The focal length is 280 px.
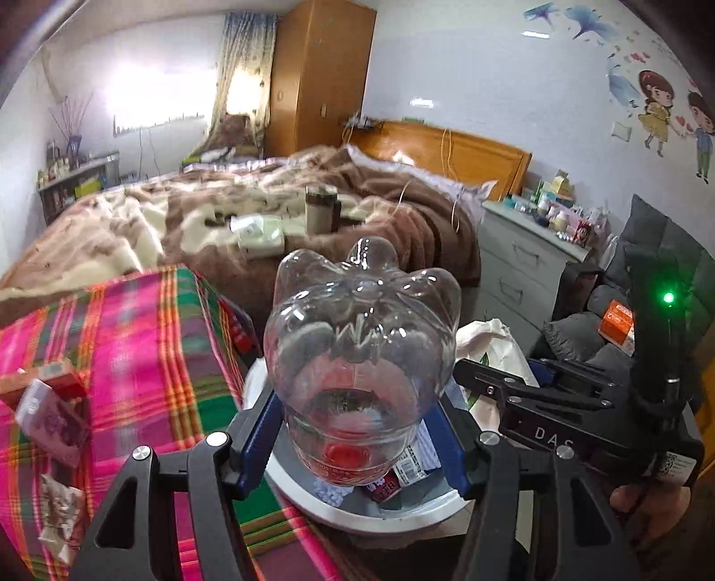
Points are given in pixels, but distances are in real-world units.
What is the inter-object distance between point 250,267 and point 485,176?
3.735 ft

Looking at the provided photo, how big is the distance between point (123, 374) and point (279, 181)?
1.07m

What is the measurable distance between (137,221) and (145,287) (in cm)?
46.9

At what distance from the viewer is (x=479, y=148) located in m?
1.06

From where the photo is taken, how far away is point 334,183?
111.4cm

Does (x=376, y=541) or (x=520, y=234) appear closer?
(x=376, y=541)

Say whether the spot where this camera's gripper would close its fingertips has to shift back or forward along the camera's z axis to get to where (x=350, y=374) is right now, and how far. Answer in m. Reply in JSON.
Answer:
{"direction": "back", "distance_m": 0.046}

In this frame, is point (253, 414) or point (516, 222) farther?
point (516, 222)

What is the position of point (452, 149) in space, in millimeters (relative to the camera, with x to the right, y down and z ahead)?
(513, -860, 1183)

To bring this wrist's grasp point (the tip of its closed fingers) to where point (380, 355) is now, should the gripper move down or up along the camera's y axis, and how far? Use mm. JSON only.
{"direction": "up", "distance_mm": 22}

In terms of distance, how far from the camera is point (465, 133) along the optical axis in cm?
109.6

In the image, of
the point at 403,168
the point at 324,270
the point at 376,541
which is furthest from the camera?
the point at 403,168

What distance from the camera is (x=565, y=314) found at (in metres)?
0.59

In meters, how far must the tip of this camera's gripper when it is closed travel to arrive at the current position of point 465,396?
0.09

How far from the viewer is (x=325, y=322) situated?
0.282 feet

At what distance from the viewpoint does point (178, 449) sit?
0.562 feet

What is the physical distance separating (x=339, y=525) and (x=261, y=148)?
277.4 centimetres

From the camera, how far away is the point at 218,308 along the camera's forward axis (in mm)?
443

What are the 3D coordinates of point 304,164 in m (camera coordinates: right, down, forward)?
(-0.290, -0.865, 1.411)

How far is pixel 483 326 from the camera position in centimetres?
17.8

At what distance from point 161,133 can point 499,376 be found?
282.6 cm

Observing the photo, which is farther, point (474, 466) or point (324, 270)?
point (324, 270)

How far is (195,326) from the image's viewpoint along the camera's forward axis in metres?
0.29

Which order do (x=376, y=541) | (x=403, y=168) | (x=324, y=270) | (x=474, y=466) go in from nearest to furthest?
(x=474, y=466) < (x=324, y=270) < (x=376, y=541) < (x=403, y=168)

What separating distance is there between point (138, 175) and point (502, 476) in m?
2.85

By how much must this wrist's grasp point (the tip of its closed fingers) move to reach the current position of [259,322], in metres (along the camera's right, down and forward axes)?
(-0.193, -0.017, 0.407)

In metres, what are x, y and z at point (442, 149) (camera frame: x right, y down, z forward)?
(0.471, -0.882, 1.237)
